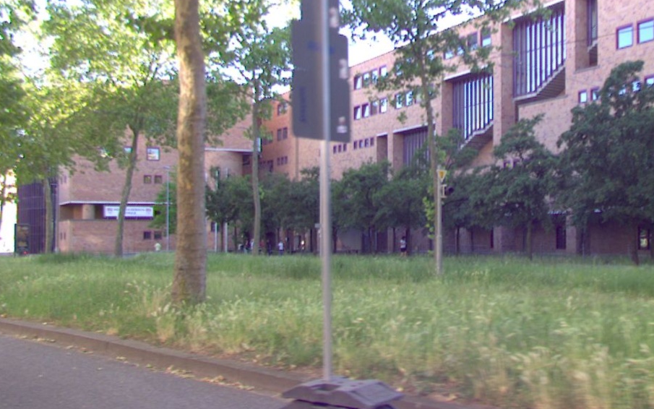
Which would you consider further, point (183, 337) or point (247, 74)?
point (247, 74)

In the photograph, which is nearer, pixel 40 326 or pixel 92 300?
pixel 40 326

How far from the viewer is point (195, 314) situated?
1131 centimetres

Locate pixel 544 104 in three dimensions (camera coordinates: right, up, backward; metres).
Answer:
(16.91, 7.63, -54.40)

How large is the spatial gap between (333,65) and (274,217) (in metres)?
48.0

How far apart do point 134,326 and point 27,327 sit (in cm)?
232

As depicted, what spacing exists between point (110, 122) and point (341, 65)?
35552 millimetres

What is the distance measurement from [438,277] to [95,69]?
1177 inches

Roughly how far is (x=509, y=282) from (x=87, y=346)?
36.2ft

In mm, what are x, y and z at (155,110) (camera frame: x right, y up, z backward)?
(-8515, 4617, -38501)

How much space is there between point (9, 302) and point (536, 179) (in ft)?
87.0

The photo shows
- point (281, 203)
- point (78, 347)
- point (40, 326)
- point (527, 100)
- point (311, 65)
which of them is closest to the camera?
point (311, 65)

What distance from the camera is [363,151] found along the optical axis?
3118 inches

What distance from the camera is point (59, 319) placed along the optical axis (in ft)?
40.5

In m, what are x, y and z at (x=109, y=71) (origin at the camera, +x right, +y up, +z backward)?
(-10.82, 6.51, -39.01)

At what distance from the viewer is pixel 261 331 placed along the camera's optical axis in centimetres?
865

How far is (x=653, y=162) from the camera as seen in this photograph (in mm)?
31091

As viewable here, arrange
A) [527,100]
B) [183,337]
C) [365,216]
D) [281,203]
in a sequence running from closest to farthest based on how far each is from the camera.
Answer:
1. [183,337]
2. [365,216]
3. [281,203]
4. [527,100]

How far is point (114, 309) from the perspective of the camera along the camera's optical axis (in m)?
13.7

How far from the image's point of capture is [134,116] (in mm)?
38441

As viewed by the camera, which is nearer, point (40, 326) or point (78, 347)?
point (78, 347)

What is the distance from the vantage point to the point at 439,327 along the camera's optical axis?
8.02 metres

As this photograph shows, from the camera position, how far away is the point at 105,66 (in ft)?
143
